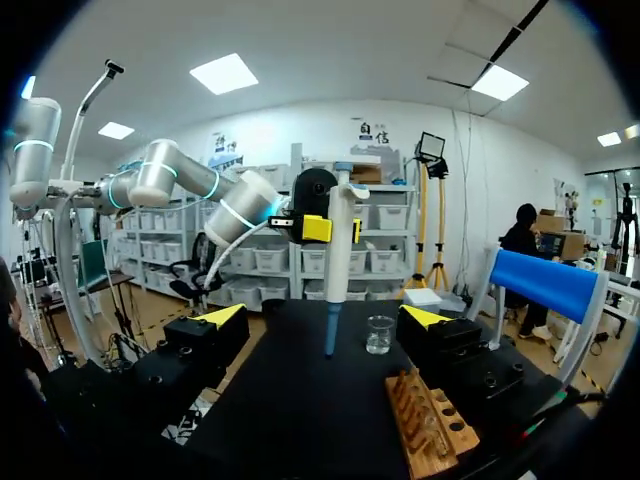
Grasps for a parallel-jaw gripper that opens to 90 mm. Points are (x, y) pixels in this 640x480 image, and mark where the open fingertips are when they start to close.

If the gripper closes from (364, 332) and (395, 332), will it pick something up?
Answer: Yes

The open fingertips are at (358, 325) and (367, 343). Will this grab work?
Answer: No

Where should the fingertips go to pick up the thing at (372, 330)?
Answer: [[362, 331], [396, 333]]

